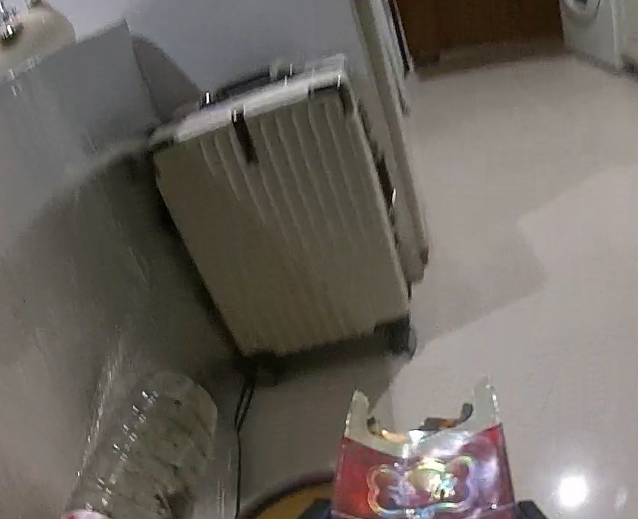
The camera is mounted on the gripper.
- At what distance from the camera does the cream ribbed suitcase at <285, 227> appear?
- About 92.8 centimeters.
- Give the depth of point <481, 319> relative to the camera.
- Estimated at 106.4 centimeters.
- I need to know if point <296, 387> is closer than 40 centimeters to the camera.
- No.
